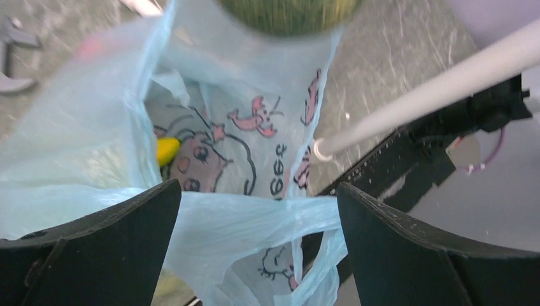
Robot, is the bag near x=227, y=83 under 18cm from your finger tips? no
